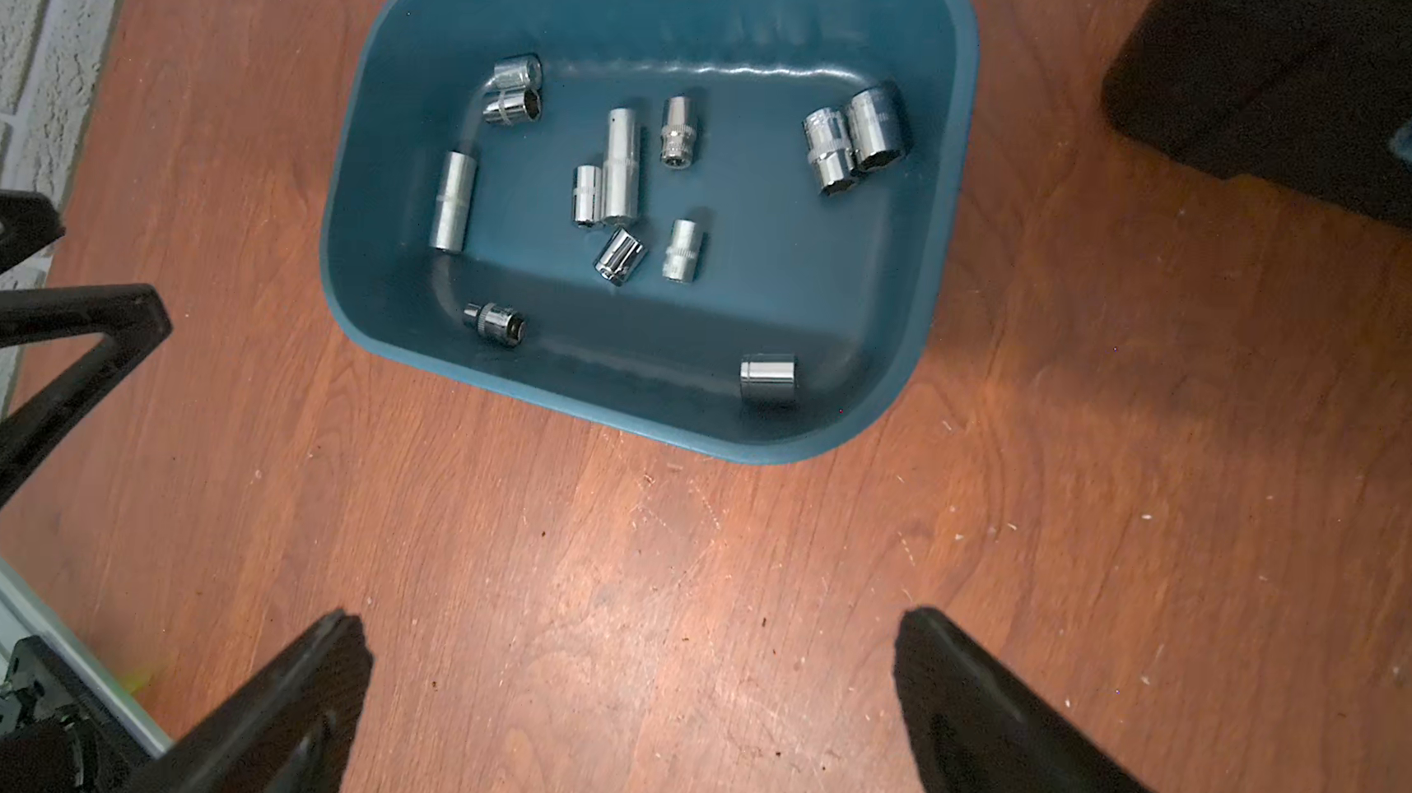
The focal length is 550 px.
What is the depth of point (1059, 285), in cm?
19.4
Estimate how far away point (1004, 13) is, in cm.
20.8
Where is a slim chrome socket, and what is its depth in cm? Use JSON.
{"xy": [453, 203], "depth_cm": 28.6}
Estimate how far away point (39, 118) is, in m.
0.493
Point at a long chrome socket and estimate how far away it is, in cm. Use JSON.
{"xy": [622, 165], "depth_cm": 24.8}
